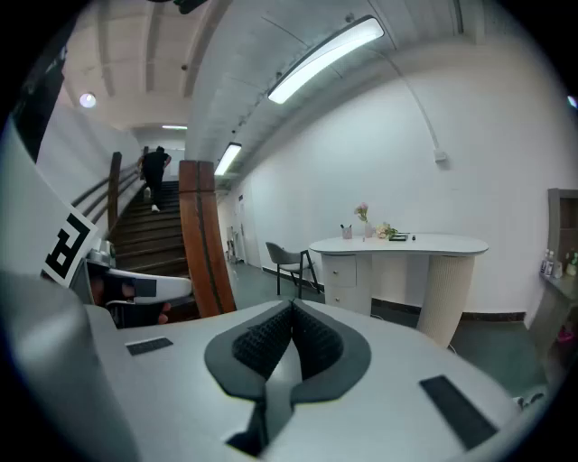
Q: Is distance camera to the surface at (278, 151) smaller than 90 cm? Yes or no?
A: no
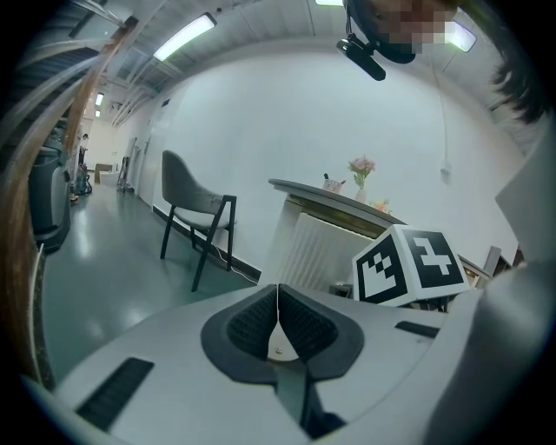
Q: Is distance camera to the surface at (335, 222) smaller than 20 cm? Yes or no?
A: no
